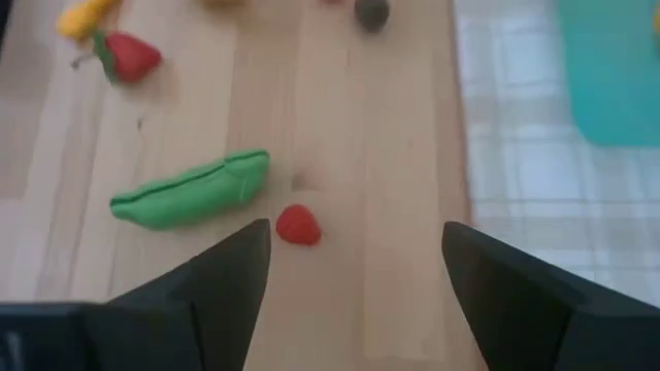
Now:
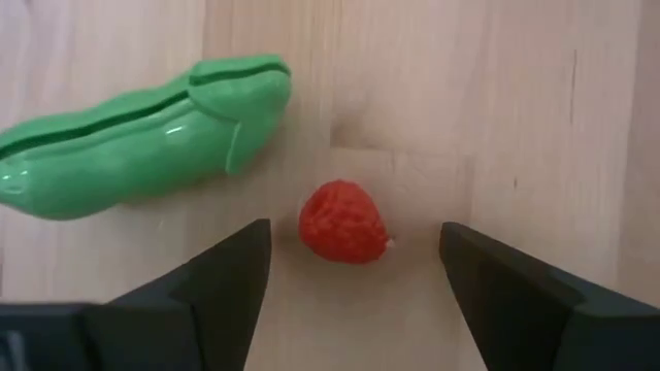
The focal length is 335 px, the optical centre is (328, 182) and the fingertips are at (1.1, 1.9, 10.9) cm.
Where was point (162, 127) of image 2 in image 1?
[212, 181]
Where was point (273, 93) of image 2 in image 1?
[261, 164]
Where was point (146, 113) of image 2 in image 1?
[205, 175]
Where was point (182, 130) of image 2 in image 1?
[220, 182]
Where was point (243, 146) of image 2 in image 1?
[248, 188]
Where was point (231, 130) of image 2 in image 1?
[242, 181]
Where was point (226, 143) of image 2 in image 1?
[240, 187]
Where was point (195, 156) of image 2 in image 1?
[225, 194]
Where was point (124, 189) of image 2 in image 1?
[191, 211]
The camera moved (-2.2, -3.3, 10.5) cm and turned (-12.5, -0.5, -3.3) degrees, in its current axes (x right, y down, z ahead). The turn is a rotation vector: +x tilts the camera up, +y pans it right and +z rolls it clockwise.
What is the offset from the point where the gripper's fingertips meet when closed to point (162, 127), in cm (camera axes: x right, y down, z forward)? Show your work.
In image 1: (212, 181)
Lens distortion: small
With the camera's turn undone = (212, 181) rotated by (12.5, 0.5, 3.3) degrees = (215, 100)
Disparity in x = 215 − 162 = 53 px
Pixels from centre = 215 − 328 = -113 px
Depth = (focal length × move right − pixels from centre × move ahead) ÷ disparity = (335 × (-2.2) − (-113) × 10.5) ÷ 53 = (-737 − (-1186.5)) ÷ 53 = 449.5 ÷ 53 = 8.5 cm
Right of the camera = (x − centre x) × depth ÷ focal length = (162 − 328) × 8.5 ÷ 335 = -4.2 cm
Down from the camera = (y − centre y) × depth ÷ focal length = (127 − 182) × 8.5 ÷ 335 = -1.4 cm
Offset = (right, down, depth) − fingertips = (-4.2, -1.4, 8.5) − (1.1, 1.9, 10.9) = (-5.3, -3.3, -2.4) cm
Between the fingers? no
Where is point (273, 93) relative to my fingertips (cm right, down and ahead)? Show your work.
In image 1: (261, 164)
Lens distortion: small
With the camera's turn undone = (261, 164) rotated by (12.5, 0.5, 3.3) degrees = (265, 85)
Disparity in x = 265 − 273 = -8 px, too small to triangulate
Depth ≈ 9.2 cm
Right of the camera = (x − centre x) × depth ÷ focal length = (273 − 328) × 9.2 ÷ 335 = -1.5 cm
Down from the camera = (y − centre y) × depth ÷ focal length = (93 − 182) × 9.2 ÷ 335 = -2.4 cm
Offset = (right, down, depth) − fingertips = (-1.5, -2.4, 9.2) − (1.1, 1.9, 10.9) = (-2.6, -4.3, -1.7) cm
Between the fingers? no
